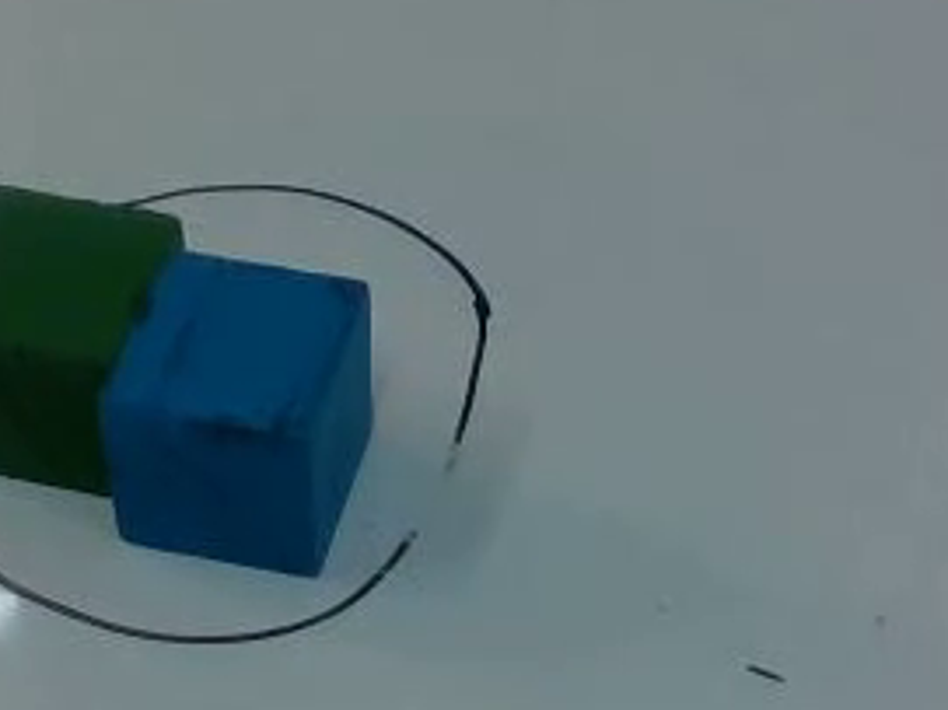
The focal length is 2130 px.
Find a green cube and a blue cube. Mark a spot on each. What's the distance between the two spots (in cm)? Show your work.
Green cube: at (29, 313), depth: about 47.7 cm
Blue cube: at (239, 403), depth: about 45.3 cm
Difference across the image: about 5.3 cm
Depth difference = 47.7 - 45.3 = 2.4 cm
Total distance = sqrt(difference across the image^2 + depth difference^2) = sqrt(5.3^2 + 2.4^2) = 5.8 cm
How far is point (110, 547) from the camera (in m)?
0.50
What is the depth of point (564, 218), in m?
0.57
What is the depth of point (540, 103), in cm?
59.8
